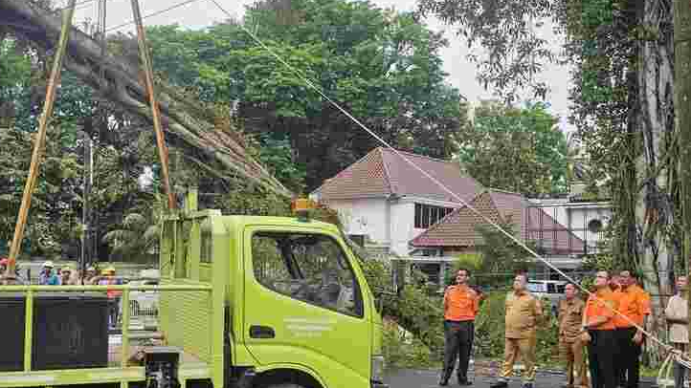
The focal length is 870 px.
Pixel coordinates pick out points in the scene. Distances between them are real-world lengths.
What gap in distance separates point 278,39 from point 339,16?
6.96m

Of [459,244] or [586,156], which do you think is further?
[459,244]

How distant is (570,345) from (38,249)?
846 inches

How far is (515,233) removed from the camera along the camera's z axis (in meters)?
30.3

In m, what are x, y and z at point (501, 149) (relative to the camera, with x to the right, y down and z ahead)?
(8.58, -2.45, 49.91)

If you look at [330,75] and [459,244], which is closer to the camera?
[459,244]

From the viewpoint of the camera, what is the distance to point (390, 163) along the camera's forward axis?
136ft

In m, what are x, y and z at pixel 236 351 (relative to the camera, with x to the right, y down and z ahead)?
(-0.91, 1.31, 7.19)

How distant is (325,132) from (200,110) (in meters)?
27.8

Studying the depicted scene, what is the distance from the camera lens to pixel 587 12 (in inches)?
583

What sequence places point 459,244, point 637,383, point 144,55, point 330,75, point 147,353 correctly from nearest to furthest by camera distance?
point 147,353, point 144,55, point 637,383, point 459,244, point 330,75

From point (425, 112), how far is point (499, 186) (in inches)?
250

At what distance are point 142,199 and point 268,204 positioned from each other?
1637 cm

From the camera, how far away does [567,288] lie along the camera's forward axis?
1276 centimetres

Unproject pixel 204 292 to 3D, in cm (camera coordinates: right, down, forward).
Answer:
(-118, 83, 722)

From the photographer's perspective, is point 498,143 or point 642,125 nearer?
point 642,125

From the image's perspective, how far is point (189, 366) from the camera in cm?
701

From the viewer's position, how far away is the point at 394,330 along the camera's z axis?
57.6 feet

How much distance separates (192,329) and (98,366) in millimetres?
1026

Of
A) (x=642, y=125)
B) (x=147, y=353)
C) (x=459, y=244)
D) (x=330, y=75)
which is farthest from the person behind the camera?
(x=330, y=75)

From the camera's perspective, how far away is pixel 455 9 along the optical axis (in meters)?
19.4

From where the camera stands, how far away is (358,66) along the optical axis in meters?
44.1

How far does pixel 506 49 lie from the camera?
19.8 meters
